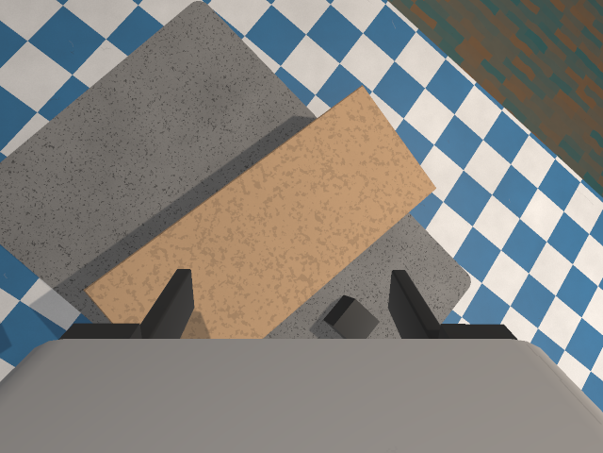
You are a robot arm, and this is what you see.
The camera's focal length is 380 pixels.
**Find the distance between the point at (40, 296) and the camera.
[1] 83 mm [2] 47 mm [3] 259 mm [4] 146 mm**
[3]

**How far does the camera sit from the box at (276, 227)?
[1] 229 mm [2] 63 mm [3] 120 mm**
[1]

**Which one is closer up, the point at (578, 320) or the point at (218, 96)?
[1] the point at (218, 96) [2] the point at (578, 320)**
[1]

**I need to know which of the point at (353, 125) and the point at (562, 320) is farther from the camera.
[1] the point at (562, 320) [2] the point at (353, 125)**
[1]

